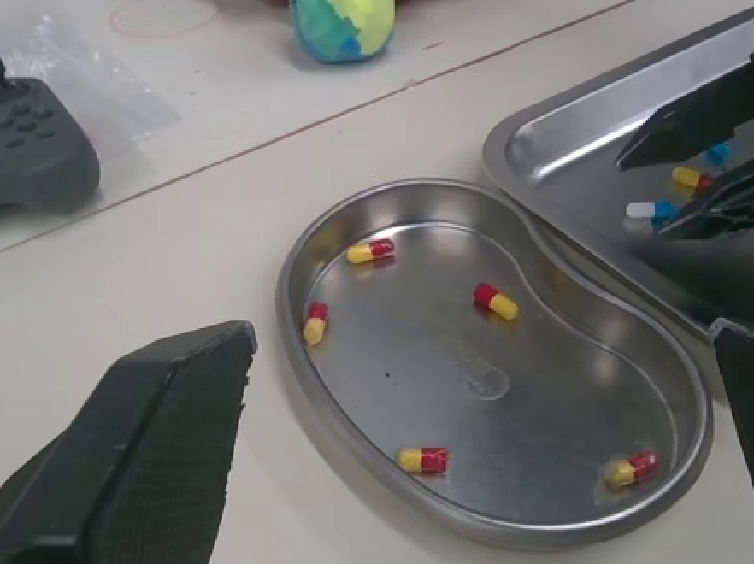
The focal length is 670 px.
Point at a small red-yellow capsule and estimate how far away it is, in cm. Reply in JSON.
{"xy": [486, 296], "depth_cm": 27.4}
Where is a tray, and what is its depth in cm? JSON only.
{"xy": [582, 383], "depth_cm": 24.6}
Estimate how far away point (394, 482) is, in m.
0.201
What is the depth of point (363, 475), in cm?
22.0
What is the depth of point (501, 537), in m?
0.191
